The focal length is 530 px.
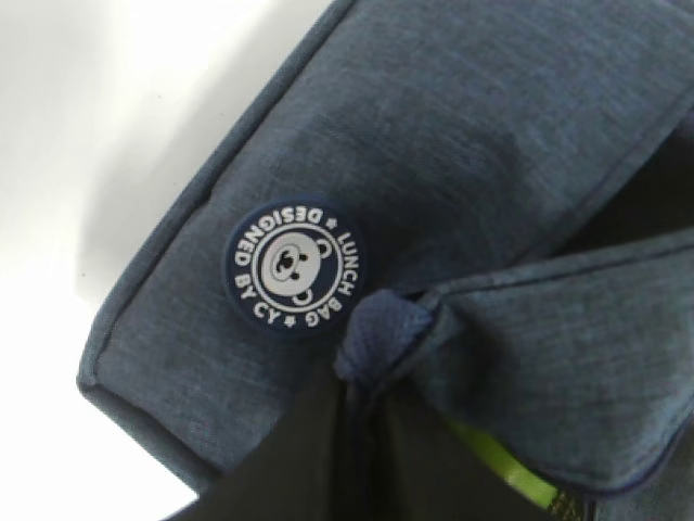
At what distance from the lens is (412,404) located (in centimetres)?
9.5

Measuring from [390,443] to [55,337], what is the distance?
0.157m

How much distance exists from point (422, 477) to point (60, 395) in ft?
0.548

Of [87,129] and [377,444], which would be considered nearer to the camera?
[377,444]

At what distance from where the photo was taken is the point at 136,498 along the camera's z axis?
7.96 inches

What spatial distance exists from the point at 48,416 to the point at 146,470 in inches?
1.62

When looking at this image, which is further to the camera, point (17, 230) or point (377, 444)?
point (17, 230)

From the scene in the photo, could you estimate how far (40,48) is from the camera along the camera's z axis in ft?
0.638

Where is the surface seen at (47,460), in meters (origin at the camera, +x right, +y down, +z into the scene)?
(-0.106, 0.077, 0.191)

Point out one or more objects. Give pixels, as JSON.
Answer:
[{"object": "round bear badge", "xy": [294, 266]}]

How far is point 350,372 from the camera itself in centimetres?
10.5

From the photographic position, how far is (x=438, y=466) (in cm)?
7.5

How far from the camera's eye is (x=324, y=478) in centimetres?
7.1

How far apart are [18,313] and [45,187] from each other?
45 millimetres

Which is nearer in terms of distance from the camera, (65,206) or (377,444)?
(377,444)

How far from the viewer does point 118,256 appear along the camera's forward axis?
0.664ft

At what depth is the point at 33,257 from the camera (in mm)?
191

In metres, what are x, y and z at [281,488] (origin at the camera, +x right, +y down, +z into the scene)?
(-0.008, 0.031, 0.068)
